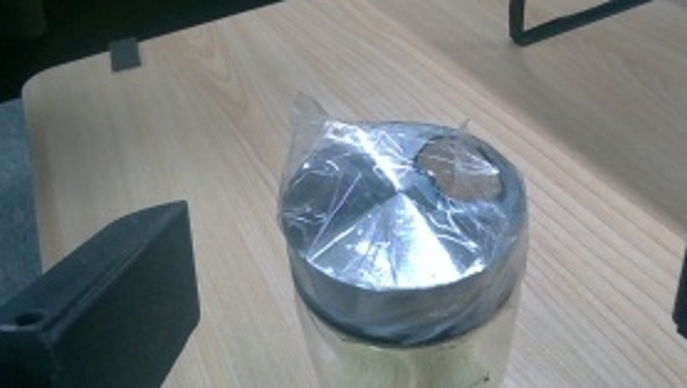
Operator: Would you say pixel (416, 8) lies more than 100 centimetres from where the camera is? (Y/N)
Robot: N
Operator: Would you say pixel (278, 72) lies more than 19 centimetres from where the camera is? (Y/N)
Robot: Y
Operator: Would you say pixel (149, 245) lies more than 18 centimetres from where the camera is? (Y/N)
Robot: N
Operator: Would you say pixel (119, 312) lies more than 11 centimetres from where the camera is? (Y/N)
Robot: N
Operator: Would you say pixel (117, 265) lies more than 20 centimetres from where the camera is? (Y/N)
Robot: N
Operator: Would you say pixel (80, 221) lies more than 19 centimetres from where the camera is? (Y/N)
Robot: Y
